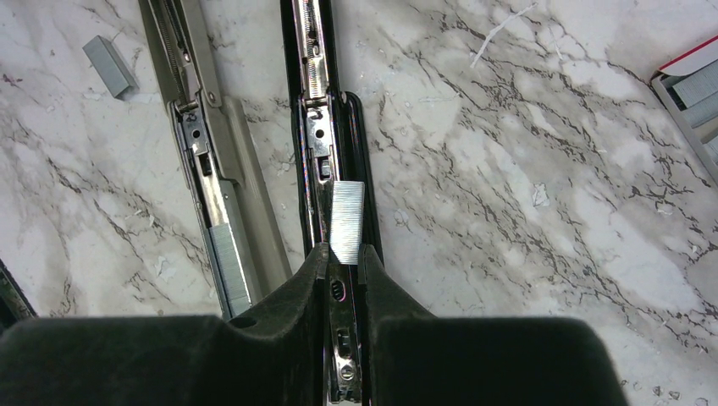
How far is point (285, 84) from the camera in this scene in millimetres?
197

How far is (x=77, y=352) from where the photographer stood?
32mm

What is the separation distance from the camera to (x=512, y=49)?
18.0cm

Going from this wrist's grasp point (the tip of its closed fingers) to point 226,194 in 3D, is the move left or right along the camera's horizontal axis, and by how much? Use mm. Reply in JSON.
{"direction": "left", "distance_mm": 60}

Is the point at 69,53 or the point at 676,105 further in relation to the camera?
the point at 69,53

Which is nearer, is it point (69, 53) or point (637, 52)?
point (637, 52)

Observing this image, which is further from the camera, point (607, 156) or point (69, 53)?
point (69, 53)

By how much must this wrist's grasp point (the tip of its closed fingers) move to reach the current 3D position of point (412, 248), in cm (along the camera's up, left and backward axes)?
(-0.3, -3.2, -4.0)

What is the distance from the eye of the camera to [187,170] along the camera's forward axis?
0.18 metres

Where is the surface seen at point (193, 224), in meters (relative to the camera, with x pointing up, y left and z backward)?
(-0.011, 0.095, -0.207)

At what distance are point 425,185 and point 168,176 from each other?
0.475 feet

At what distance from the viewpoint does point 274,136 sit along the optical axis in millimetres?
199

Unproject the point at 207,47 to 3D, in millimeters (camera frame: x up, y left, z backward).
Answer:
(82, 80, -190)

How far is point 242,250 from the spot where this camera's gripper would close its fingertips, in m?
0.06

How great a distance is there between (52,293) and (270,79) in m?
0.19

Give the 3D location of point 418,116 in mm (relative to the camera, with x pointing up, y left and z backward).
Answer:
(45, -29, -187)

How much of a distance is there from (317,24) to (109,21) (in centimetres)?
13.7

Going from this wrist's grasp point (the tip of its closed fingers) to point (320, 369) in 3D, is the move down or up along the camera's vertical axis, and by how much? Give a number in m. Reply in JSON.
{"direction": "down", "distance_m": 0.020}

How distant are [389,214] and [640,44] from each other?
14.4 cm

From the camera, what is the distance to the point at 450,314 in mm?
186

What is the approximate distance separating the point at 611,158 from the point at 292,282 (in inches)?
6.40

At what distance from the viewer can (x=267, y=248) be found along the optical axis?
192 millimetres

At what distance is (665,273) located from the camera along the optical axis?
17.1 cm

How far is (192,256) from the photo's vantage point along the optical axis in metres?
0.21

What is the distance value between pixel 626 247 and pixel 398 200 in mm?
111
